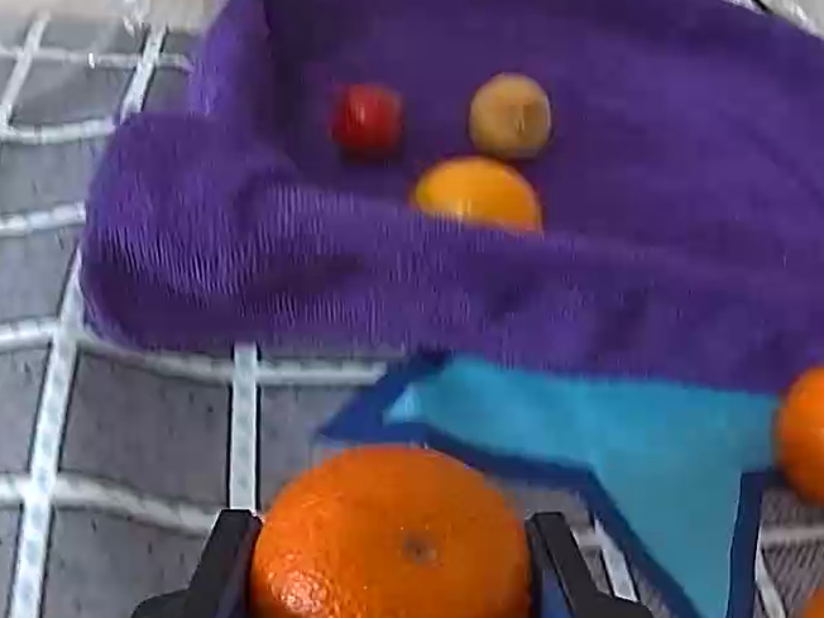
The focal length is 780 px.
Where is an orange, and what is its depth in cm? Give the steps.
Position in the image: (392, 561)
Endpoints: (249, 582), (528, 582)
Size in pixels = 528 - 249 = 279 px
True size ≈ 3.8 cm
Distance from the camera = focal length · true size / size in pixels = 780 · 3.8 / 279 = 10.6 cm
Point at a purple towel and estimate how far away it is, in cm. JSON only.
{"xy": [722, 162], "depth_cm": 28.2}
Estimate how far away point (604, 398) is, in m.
0.195
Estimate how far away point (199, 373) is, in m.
0.174
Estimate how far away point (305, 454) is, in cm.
16.7
